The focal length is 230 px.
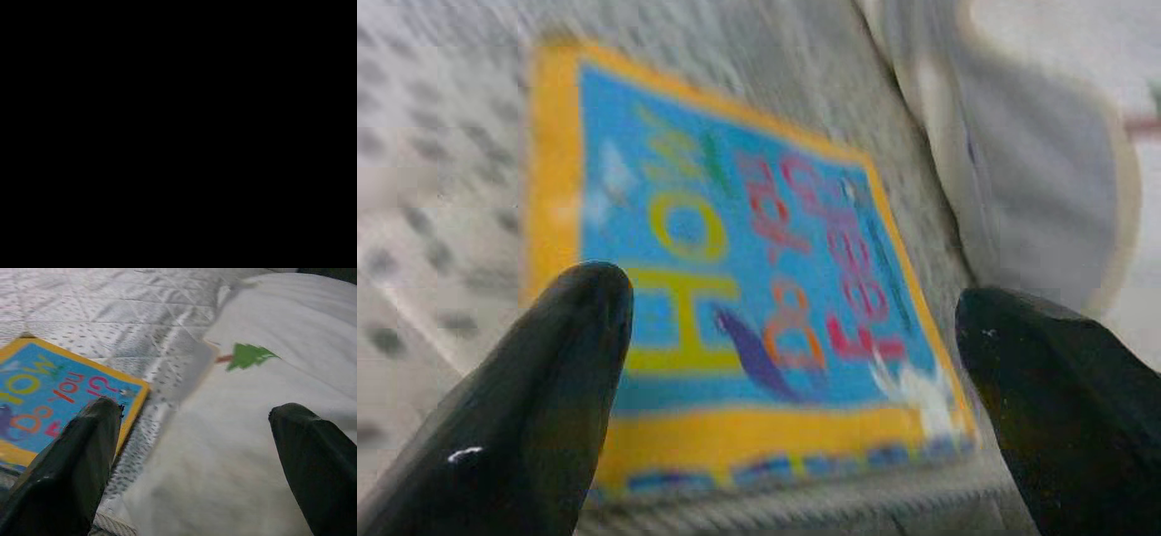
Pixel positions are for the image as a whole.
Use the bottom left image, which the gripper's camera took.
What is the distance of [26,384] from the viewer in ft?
0.865

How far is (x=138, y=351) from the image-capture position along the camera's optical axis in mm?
383

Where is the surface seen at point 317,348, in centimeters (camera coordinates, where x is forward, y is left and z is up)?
(18.7, -11.5, 4.3)

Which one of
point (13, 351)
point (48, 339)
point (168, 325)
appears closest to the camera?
point (13, 351)

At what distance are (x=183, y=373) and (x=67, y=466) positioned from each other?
333 millimetres

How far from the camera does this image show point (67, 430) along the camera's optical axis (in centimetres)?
6.9

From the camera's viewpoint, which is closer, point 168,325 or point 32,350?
point 32,350

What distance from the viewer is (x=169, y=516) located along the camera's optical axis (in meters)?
0.160

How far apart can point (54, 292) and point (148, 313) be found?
0.598 ft

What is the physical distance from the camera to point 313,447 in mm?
71

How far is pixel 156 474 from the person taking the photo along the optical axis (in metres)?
0.175

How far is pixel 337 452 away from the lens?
63 millimetres

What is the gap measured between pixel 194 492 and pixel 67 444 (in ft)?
0.369

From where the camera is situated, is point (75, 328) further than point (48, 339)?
Yes

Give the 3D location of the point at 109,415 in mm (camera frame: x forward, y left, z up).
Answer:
(85, 26, -6)

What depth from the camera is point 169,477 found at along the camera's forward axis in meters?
0.166

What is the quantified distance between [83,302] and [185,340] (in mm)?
209
